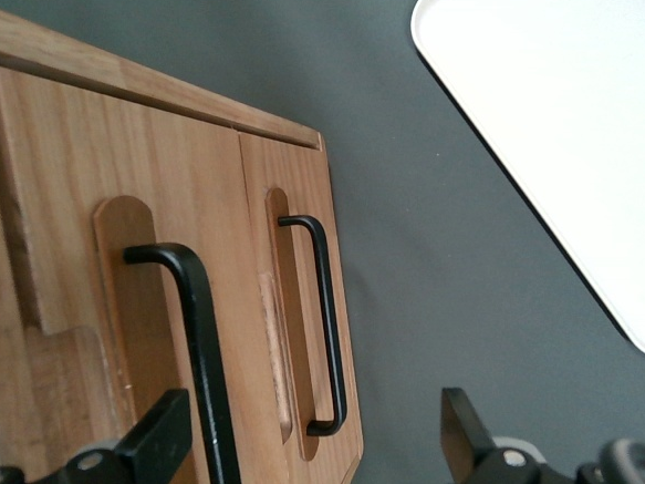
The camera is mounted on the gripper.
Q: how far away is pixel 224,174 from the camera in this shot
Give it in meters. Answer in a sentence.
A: Pixel 224,174 lies at roughly 0.261 metres from the camera.
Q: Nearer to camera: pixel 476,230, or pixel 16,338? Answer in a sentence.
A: Of pixel 476,230 and pixel 16,338, nearest the camera position is pixel 16,338.
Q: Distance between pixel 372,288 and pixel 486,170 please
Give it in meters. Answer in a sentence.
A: The 3D distance between pixel 372,288 and pixel 486,170 comes to 0.159 metres.
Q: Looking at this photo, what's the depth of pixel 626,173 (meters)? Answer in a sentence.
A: Looking through the camera, pixel 626,173 is about 0.342 metres away.
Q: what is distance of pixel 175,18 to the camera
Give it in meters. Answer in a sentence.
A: The z-distance from the camera to pixel 175,18 is 0.476 metres.
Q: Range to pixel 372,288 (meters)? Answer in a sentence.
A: The distance between the lens and pixel 372,288 is 0.437 metres.
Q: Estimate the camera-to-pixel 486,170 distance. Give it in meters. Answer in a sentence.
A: From the lens, pixel 486,170 is about 0.383 metres away.
